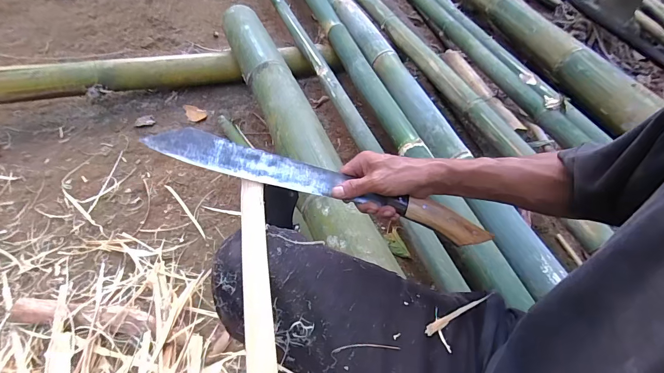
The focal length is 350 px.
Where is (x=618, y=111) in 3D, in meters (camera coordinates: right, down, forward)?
(0.939, -0.246, 1.147)

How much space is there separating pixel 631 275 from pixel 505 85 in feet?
3.186

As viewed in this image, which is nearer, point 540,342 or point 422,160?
point 540,342

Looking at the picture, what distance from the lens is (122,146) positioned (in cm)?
105.2

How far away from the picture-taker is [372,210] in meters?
0.444

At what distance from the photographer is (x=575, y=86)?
1.233m

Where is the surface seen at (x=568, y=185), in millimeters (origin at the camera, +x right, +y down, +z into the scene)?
(262, -1, 388)

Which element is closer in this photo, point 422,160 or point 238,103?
point 422,160

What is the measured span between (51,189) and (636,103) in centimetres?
176.1

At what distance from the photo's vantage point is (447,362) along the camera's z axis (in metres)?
0.387

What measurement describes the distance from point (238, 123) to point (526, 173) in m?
0.939

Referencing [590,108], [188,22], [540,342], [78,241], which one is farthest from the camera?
[188,22]

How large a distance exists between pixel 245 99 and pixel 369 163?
89.2 centimetres

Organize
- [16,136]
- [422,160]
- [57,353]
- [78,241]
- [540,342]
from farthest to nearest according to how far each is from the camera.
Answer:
[16,136]
[78,241]
[57,353]
[422,160]
[540,342]

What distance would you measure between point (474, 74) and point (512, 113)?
10.59 inches

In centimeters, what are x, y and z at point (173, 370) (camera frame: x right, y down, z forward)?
(-29.3, 34.0, 64.6)

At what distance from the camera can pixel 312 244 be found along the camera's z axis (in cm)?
45.0

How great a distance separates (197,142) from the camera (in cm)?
43.9

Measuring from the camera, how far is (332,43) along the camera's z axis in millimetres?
1278

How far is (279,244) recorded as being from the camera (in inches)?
16.88

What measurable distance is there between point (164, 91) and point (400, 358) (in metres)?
1.133

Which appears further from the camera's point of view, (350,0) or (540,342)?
(350,0)

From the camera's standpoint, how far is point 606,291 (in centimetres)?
24.9
